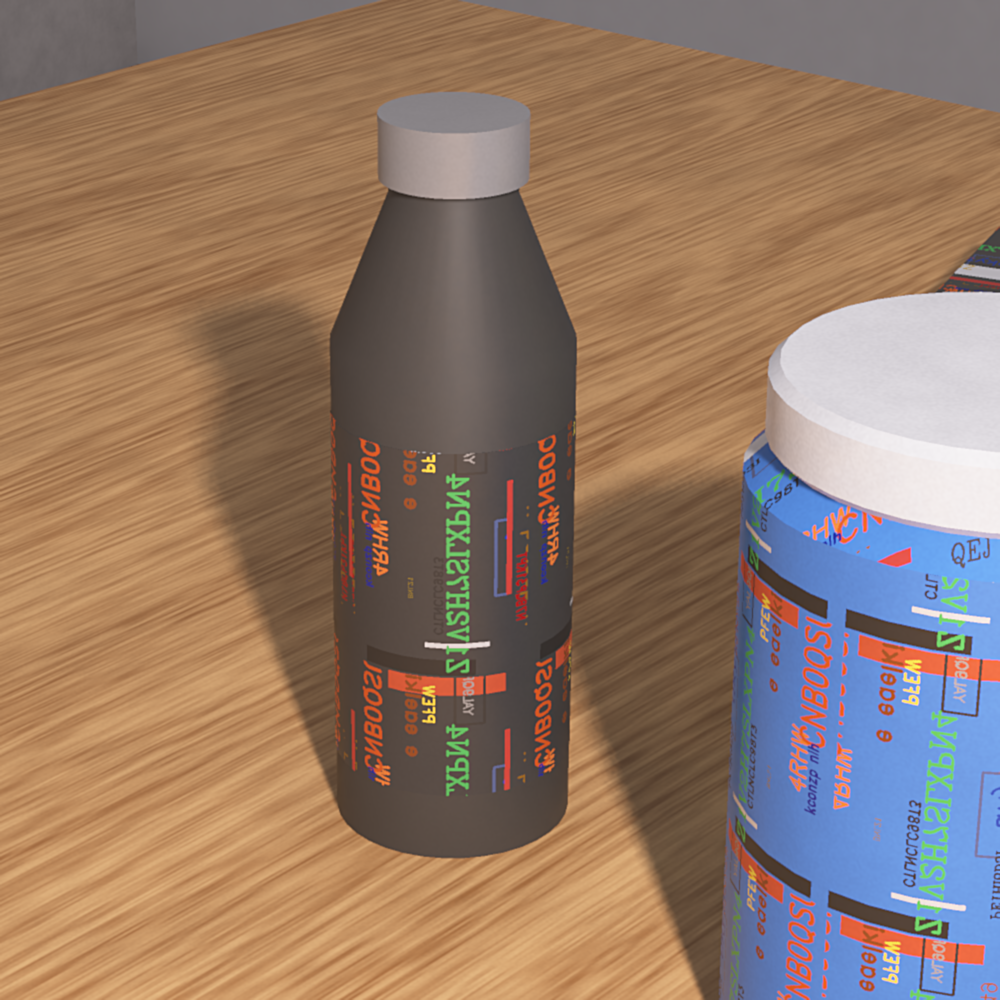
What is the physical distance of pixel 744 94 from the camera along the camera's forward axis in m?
1.147

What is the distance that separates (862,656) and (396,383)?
128 millimetres

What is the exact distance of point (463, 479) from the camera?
0.561m

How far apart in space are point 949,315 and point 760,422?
0.313 meters

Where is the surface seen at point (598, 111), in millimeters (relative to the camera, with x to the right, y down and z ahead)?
(39, -153, 1122)

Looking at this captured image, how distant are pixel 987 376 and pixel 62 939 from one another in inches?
8.58

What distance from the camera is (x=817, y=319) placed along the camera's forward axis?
19.94 inches

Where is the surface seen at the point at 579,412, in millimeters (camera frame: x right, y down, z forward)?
(23, -25, 828)

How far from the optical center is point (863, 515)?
46.5 cm

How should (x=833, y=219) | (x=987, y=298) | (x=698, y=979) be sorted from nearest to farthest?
(x=987, y=298) < (x=698, y=979) < (x=833, y=219)

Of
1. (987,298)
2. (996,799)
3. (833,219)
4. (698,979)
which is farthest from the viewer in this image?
(833,219)

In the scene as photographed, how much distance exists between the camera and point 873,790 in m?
0.475

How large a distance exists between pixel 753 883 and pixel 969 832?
49 millimetres

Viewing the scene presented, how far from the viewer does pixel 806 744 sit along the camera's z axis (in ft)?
1.582

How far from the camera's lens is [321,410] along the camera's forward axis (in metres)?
0.828

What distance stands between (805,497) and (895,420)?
0.022 meters

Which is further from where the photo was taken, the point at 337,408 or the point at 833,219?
the point at 833,219

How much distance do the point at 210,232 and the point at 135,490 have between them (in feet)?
0.736

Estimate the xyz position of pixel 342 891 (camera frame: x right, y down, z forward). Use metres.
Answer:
(-0.032, 0.080, 0.583)

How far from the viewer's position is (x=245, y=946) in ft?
1.851

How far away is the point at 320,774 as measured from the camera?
62.8 cm

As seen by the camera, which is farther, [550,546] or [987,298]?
[550,546]

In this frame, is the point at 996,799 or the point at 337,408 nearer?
the point at 996,799
